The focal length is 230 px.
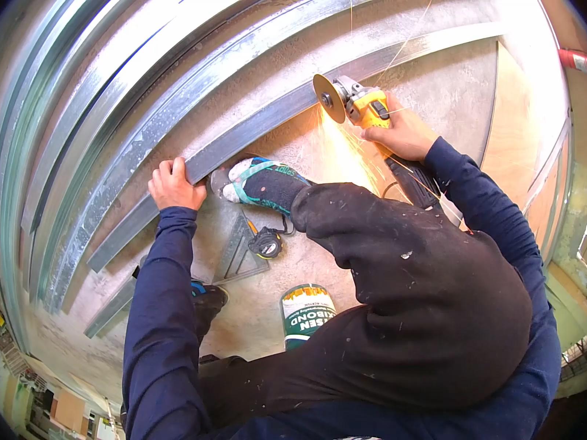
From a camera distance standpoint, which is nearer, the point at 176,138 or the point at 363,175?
the point at 176,138

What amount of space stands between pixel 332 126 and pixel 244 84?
0.203m

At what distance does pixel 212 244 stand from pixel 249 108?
344mm

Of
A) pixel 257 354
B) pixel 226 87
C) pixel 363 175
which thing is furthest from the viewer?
pixel 257 354

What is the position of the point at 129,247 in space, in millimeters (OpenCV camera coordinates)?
(-452, 77, 503)

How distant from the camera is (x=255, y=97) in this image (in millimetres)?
409

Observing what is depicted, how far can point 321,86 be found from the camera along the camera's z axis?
1.109 ft

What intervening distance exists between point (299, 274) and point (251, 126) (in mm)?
432

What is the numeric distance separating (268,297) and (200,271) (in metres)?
0.223

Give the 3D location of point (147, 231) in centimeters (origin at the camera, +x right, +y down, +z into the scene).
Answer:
(-37.7, 3.0, 49.7)

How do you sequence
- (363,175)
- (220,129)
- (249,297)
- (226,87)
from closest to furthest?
(226,87) → (220,129) → (363,175) → (249,297)

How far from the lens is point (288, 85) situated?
0.408 m

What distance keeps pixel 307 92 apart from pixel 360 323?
0.390 m

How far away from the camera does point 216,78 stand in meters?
0.334

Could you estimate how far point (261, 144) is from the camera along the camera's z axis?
0.462 metres

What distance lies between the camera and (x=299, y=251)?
0.610 metres

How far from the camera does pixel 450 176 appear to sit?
0.253m

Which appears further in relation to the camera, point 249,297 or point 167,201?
point 249,297

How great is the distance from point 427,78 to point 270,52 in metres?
0.406

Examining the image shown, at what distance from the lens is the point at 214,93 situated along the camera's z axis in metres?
0.387

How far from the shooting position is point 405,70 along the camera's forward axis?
0.417 metres

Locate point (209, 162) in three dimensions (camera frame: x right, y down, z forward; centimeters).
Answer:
(-16.2, -11.2, 41.0)

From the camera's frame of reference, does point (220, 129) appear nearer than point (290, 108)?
No
